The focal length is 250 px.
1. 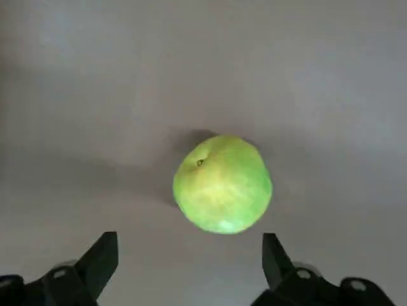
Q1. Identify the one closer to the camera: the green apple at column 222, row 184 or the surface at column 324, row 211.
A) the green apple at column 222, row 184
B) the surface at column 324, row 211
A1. A) the green apple at column 222, row 184

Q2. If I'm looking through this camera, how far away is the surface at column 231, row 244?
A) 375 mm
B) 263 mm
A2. B) 263 mm

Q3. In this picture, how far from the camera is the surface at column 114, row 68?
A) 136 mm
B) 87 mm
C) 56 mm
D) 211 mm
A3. D) 211 mm

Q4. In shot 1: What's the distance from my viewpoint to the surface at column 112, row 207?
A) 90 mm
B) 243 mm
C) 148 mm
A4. B) 243 mm

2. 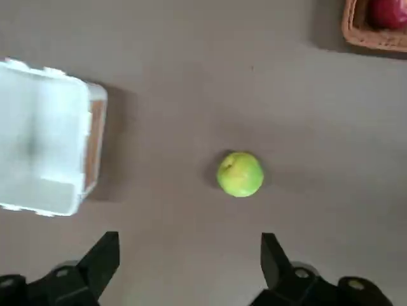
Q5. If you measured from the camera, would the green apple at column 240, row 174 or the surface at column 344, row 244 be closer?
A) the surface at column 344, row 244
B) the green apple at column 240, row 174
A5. B) the green apple at column 240, row 174

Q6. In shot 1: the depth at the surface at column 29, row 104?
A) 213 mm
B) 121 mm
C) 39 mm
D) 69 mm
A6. A) 213 mm

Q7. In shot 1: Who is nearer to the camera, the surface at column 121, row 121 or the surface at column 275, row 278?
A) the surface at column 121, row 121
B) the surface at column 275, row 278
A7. B) the surface at column 275, row 278

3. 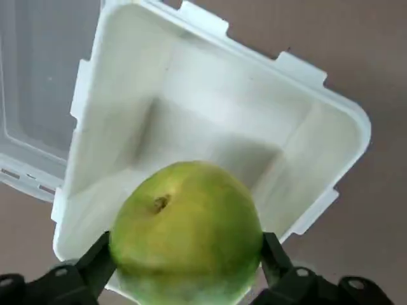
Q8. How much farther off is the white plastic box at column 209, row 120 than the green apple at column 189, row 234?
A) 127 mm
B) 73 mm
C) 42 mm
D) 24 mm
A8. A) 127 mm

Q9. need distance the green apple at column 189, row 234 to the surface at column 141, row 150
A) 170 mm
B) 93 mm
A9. A) 170 mm

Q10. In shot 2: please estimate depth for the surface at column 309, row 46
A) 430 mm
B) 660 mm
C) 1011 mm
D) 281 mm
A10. A) 430 mm

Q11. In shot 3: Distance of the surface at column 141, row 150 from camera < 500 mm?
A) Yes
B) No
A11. A) Yes

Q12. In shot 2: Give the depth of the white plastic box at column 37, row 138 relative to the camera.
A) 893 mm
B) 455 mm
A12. B) 455 mm

